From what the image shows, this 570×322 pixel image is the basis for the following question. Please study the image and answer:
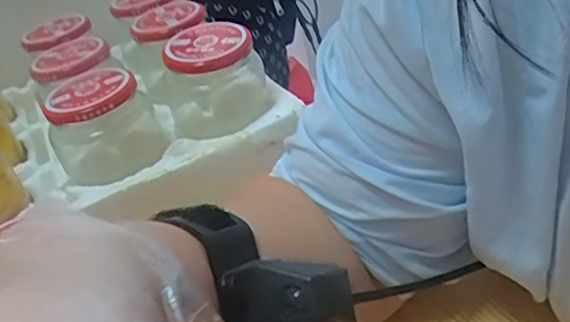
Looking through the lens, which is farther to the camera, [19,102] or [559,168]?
[19,102]

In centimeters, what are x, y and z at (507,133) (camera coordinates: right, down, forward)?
(10.1, -1.2, 26.3)

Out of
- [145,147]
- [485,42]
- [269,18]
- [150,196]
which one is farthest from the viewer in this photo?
[269,18]

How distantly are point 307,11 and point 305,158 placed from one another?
89.9 centimetres

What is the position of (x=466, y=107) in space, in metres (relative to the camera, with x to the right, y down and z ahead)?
(0.083, -0.025, 0.265)

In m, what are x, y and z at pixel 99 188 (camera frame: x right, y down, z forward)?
(-0.141, 0.021, 0.440)

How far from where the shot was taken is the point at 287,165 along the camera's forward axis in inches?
13.63

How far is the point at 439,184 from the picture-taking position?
0.292m

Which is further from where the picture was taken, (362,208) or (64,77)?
(64,77)

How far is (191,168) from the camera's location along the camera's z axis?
1.460ft

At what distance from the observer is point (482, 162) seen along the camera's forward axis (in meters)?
0.278

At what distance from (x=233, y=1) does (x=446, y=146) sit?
805mm

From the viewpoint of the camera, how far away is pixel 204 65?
0.442m

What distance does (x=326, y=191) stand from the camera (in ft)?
1.029

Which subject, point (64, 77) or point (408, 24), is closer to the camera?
point (408, 24)

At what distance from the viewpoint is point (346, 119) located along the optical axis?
0.297m

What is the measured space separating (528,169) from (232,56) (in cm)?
25.0

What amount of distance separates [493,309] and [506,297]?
1.1 cm

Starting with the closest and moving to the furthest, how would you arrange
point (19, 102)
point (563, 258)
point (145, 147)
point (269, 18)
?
point (563, 258), point (145, 147), point (19, 102), point (269, 18)

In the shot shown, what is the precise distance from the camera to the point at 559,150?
25.1 cm

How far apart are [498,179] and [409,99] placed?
0.058m

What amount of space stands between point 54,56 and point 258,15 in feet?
1.953

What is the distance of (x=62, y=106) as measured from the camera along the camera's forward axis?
43.2 cm
